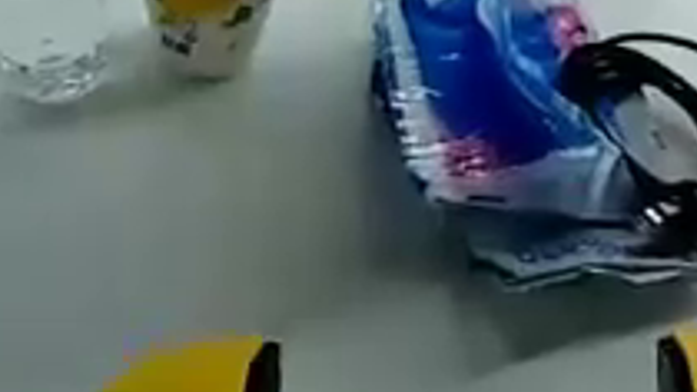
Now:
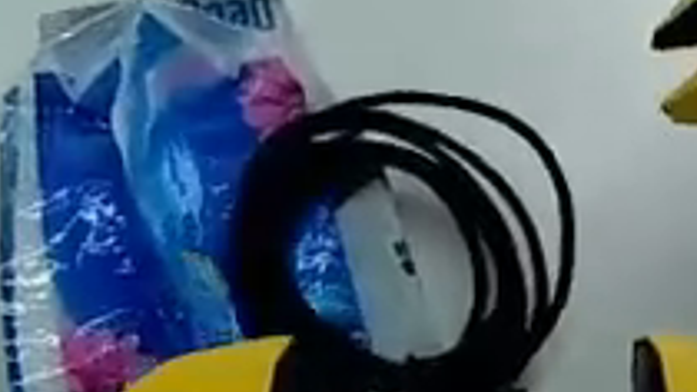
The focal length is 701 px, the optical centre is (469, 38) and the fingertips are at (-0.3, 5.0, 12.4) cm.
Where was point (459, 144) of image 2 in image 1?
[691, 79]
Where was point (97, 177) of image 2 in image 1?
[454, 52]
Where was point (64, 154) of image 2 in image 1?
[426, 35]
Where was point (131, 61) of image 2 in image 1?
out of view
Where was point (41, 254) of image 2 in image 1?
[419, 89]
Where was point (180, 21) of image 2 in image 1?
out of view
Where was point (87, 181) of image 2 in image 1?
[446, 53]
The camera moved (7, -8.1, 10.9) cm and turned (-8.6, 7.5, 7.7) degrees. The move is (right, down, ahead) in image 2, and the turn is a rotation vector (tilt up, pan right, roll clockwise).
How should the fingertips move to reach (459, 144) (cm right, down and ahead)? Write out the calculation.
In image 1: (691, 79)
Lens distortion: small
With the camera's turn undone = (691, 79) rotated by (8.6, -7.5, -7.7) degrees = (591, -49)
Shift in y = -49 − 144 = -193 px
Pixels from centre = -49 − 38 = -87 px
Depth = (focal length × move down − pixels from centre × move ahead) ÷ shift = (701 × (-8.1) − (-87) × 10.9) ÷ (-193) = (-5678.1 − (-948.3)) ÷ (-193) = -4729.8 ÷ (-193) = 24.5 cm
Right of the camera = (x − centre x) × depth ÷ focal length = (459 − 469) × 24.5 ÷ 701 = -0.3 cm
Down from the camera = (y − centre y) × depth ÷ focal length = (144 − 38) × 24.5 ÷ 701 = 3.7 cm
Offset = (right, down, depth) − fingertips = (-0.3, 3.7, 24.5) − (-0.3, 5.0, 12.4) = (0.0, -1.3, 12.1) cm
Between the fingers? no
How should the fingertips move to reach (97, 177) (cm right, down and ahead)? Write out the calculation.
In image 1: (454, 52)
Lens distortion: too large to triangulate
Depth by eye ≈ 19.5 cm
Right of the camera ≈ -11.7 cm
Down from the camera ≈ 4.4 cm
Offset = (right, down, depth) − fingertips = (-11.7, 4.4, 19.5) − (-0.3, 5.0, 12.4) = (-11.4, -0.6, 7.1) cm
Between the fingers? no
